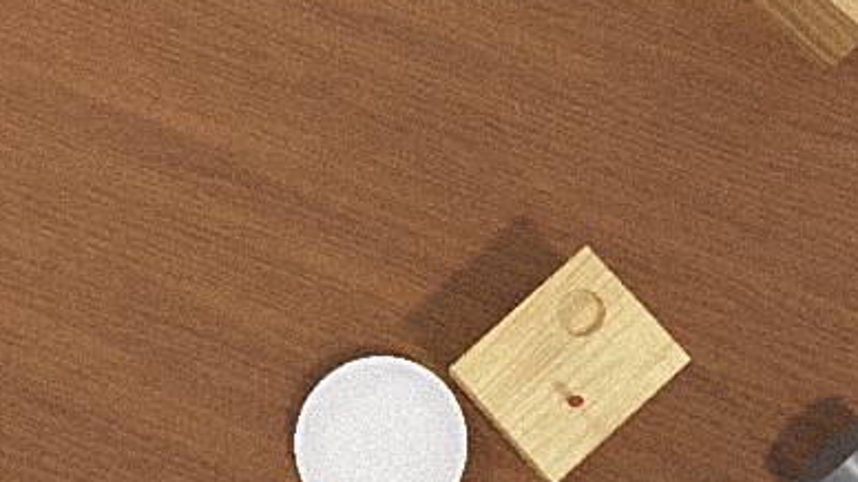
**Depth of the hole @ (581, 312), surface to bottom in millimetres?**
roughly 8mm

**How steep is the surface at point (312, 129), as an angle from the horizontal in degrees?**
roughly 0 deg

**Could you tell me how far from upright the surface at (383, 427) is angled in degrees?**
roughly 90 deg

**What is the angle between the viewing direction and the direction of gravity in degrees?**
roughly 8 deg

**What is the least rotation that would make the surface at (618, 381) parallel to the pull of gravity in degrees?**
roughly 90 deg

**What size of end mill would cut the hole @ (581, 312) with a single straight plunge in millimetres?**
roughly 21mm

